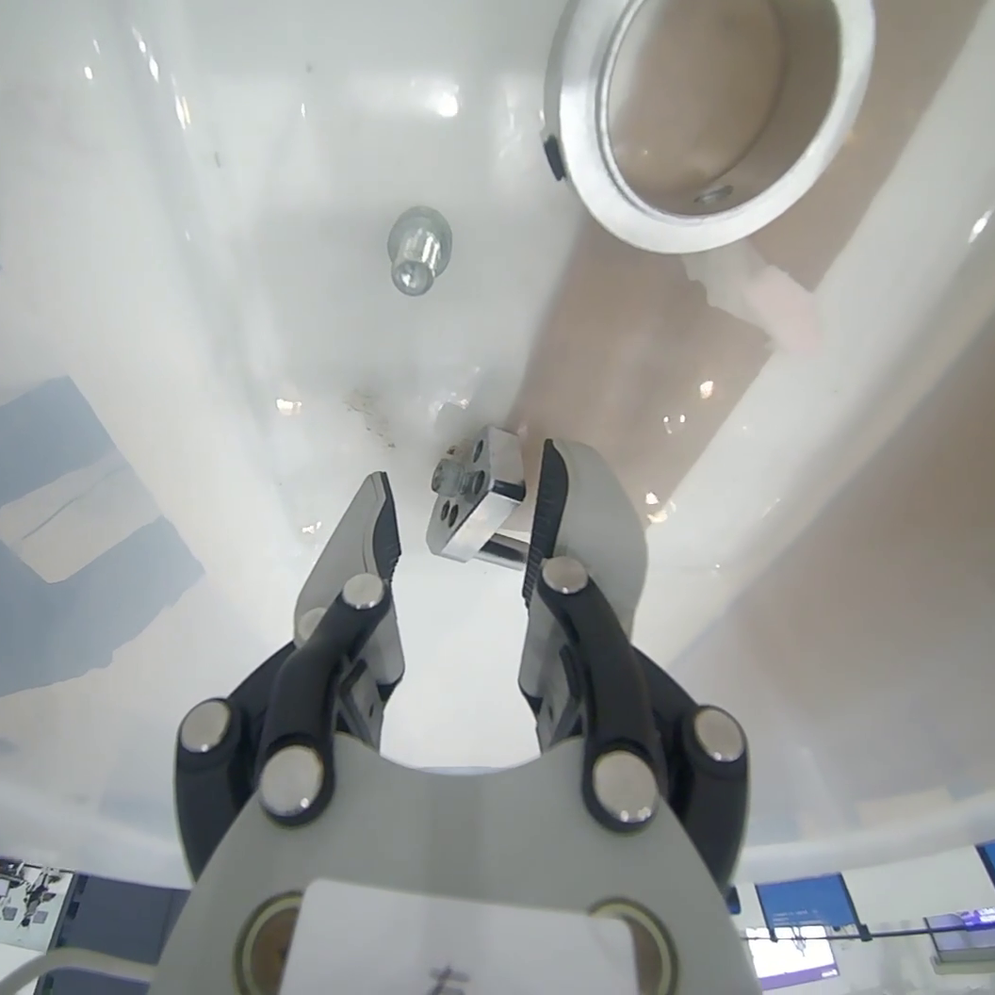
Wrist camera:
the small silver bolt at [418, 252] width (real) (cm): 1.3
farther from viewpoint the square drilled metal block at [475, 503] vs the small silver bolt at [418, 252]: square drilled metal block
